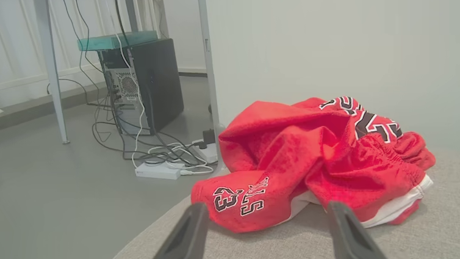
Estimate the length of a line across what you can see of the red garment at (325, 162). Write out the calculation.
Real size ≈ 27.3 cm
Edge pixels: (227, 167), (434, 157)
Apparent size = sqrt((434 - 227)^2 + (167 - 157)^2) = 207 px
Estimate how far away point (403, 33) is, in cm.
67.5
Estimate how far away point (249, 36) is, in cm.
82.5
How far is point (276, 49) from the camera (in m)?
0.811
